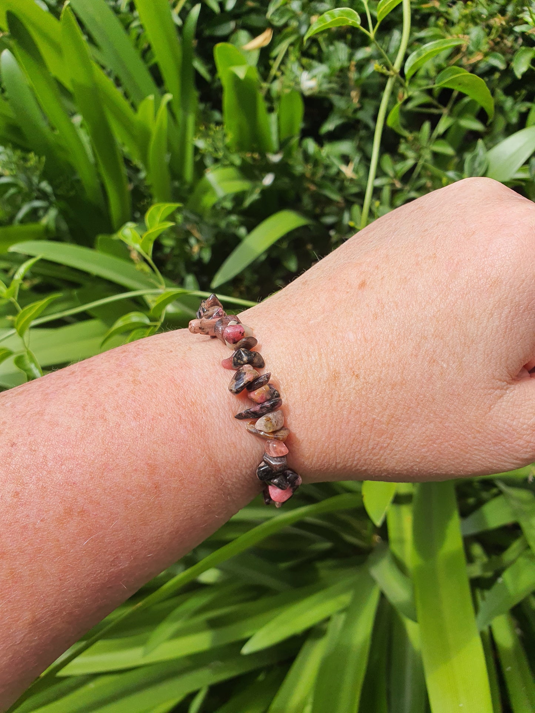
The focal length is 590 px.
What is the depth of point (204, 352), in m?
0.215
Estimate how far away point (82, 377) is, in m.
0.205
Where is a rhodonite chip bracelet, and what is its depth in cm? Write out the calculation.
Pixel: (256, 393)
Opposite edges: (213, 294), (290, 497)
Size in pixels = √((290 − 213)² + (497 − 294)²) = 217 px
Actual size ≈ 7.5 cm
Depth = focal length × actual size / size in pixels = 590 × 7.5 / 217 = 20.4 cm
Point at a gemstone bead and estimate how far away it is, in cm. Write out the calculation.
Pixel: (260, 409)
Opposite edges: (234, 418), (281, 401)
Size in pixels = √((281 − 234)² + (418 − 401)²) = 50 px
Actual size ≈ 1.7 cm
Depth = focal length × actual size / size in pixels = 590 × 1.7 / 50 = 20.1 cm
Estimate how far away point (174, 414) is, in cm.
20.0
